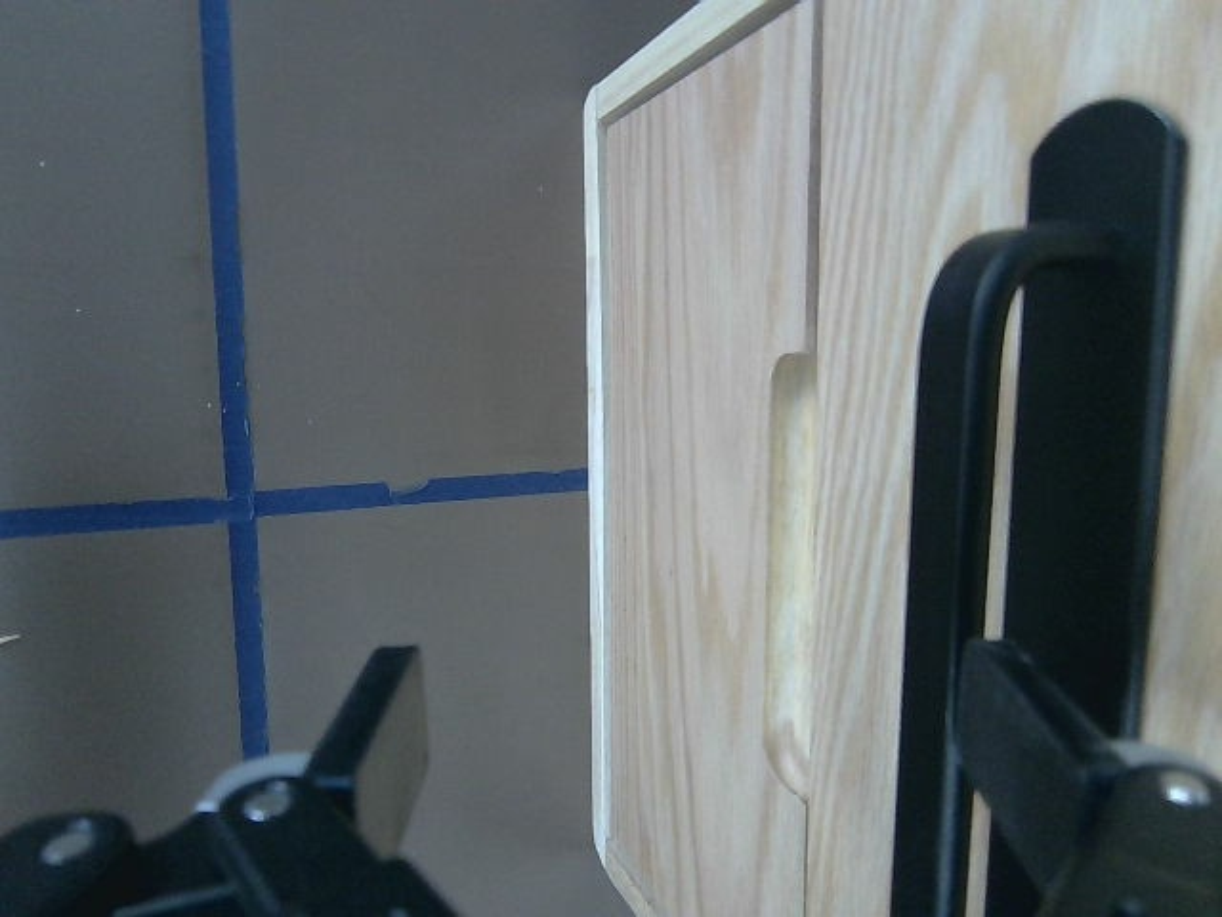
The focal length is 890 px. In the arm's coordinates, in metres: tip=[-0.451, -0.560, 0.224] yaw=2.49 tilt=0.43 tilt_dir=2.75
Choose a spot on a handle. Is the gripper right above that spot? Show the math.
Handle: at (959, 575)
Where the gripper would land: (444, 503)
Gap right in the image ≈ 0.035 m
Gap up in the image ≈ 0.019 m (as if seen from straight overhead; perspective puts the point's pixel below the landing spot)
Image right, in the arm's axes = (cos(yaw), sin(yaw)) = (cos(2.49), sin(2.49)) = (-0.795, 0.606)
Image up, in the arm's axes = (-sin(yaw), cos(yaw)) = (-0.606, -0.795)
Move = gap right × image right + gap up × image up = 0.035 × (-0.795, 0.606) + 0.019 × (-0.606, -0.795) = (-0.039, 0.006) m
New position = tip + move = (-0.451, -0.560) + (-0.039, 0.006) = (-0.490, -0.554) m
Distance to move = √((-0.039)² + 0.006²) = 0.039 m
Lined up (within 0.02 m)? 0.039 ≥ 0.02, so no
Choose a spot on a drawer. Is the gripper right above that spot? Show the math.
Drawer: at (869, 287)
Where the gripper would land: (444, 503)
Gap right in the image ≈ 0.065 m
Gap up in the image ≈ 0.072 m
Image right, in the arm's axes = (cos(yaw), sin(yaw)) = (cos(2.49), sin(2.49)) = (-0.795, 0.606)
Image up, in the arm's axes = (-sin(yaw), cos(yaw)) = (-0.606, -0.795)
Move = gap right × image right + gap up × image up = 0.065 × (-0.795, 0.606) + 0.072 × (-0.606, -0.795) = (-0.095, -0.018) m
New position = tip + move = (-0.451, -0.560) + (-0.095, -0.018) = (-0.546, -0.578) m
Distance to move = √((-0.095)² + (-0.018)²) = 0.097 m
Lined up (within 0.02 m)? 0.097 ≥ 0.02, so no
